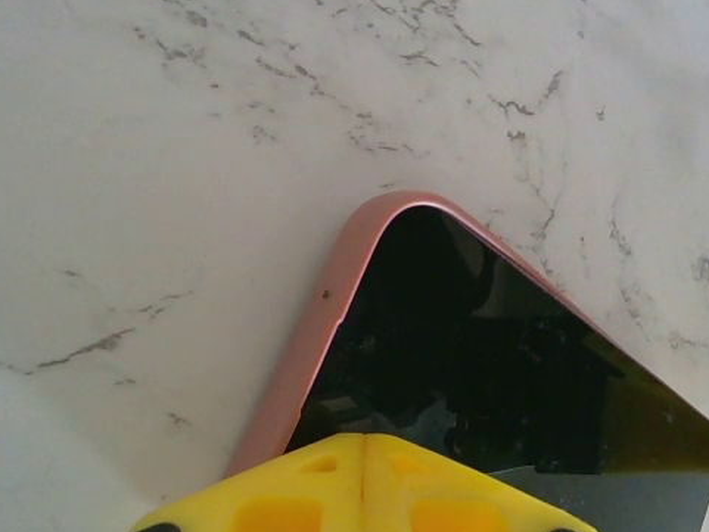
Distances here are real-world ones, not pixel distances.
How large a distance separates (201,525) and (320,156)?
0.211 ft

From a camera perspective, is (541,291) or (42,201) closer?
(42,201)

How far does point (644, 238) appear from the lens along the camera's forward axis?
0.18 m

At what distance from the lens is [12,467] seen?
0.07 meters

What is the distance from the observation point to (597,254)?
0.526 feet

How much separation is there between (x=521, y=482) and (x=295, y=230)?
0.239ft

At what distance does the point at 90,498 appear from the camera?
0.08 m

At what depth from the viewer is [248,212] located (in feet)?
0.31

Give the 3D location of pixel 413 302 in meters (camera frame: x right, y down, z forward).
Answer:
(0.010, 0.007, 0.101)

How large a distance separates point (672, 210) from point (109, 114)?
176mm

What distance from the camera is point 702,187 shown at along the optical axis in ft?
0.67

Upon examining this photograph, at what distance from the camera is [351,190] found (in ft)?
0.35

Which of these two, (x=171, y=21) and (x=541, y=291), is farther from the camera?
(x=541, y=291)

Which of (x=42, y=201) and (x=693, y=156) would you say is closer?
(x=42, y=201)

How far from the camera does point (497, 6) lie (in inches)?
5.31

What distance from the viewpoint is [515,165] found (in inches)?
5.45

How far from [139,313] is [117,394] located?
0.039 ft

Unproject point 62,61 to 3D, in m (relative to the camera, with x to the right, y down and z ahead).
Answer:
(-0.039, -0.028, 0.079)

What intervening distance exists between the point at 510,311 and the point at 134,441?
74 millimetres

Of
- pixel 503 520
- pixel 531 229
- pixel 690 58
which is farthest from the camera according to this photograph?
pixel 690 58

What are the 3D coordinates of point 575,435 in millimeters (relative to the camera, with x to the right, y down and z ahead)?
(52, 40, 132)

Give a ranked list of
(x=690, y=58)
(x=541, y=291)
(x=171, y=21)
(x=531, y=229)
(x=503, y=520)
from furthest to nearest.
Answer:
(x=690, y=58) > (x=531, y=229) > (x=541, y=291) > (x=171, y=21) > (x=503, y=520)

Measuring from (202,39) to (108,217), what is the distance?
3.2 cm
